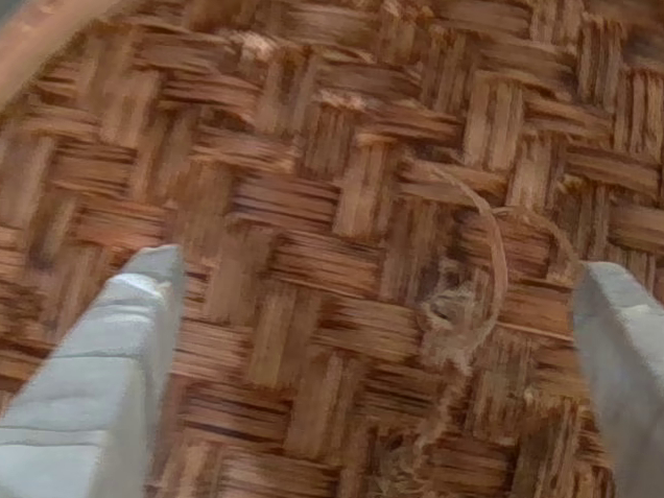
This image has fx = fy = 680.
point [18, 202] → the lid at [385, 111] length (mm) ... 96
distance camera to the lid at [385, 111] (mm) ... 176
estimated depth of point [269, 228] (mm) ... 170
distance from camera to point [18, 202] (mm) ... 172
depth to point [102, 261] (mm) ... 169
point [624, 121] distance from viewpoint (mm) ... 176
